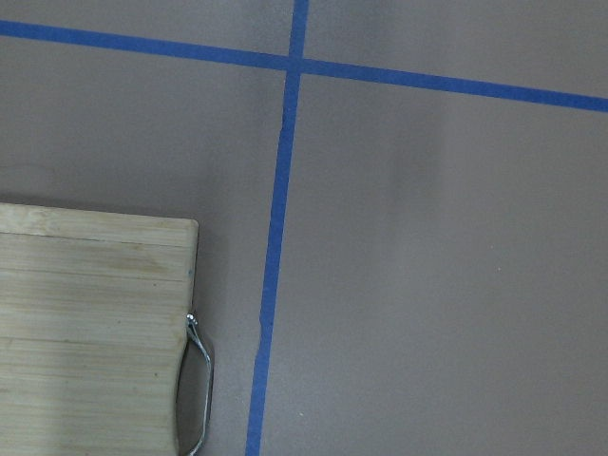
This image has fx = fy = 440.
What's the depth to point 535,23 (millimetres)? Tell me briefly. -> About 322 millimeters.
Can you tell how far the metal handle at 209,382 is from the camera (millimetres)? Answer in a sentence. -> That's 307 millimeters.
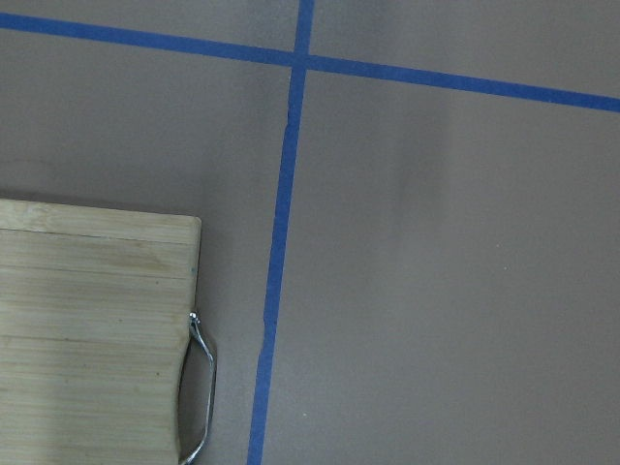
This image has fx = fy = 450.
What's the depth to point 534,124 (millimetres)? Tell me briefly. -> About 326 millimeters.
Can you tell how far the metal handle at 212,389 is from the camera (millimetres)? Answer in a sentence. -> That's 310 millimeters.
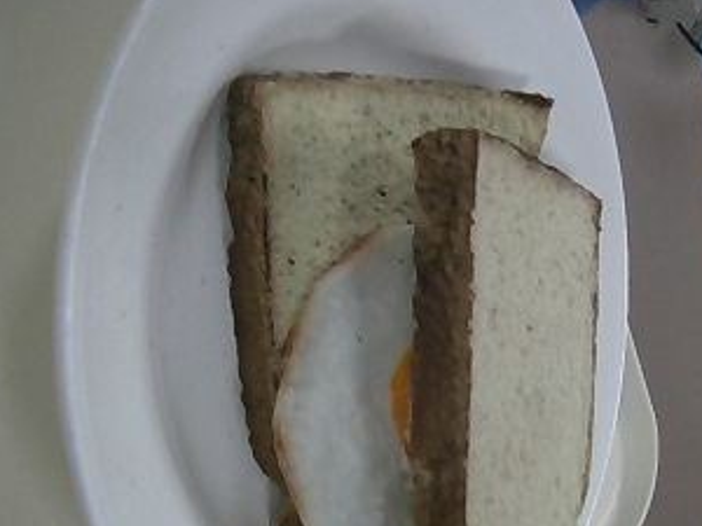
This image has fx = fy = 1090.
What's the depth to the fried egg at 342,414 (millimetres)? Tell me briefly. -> About 268 millimeters.
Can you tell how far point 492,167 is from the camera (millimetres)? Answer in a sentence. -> That's 261 millimeters.
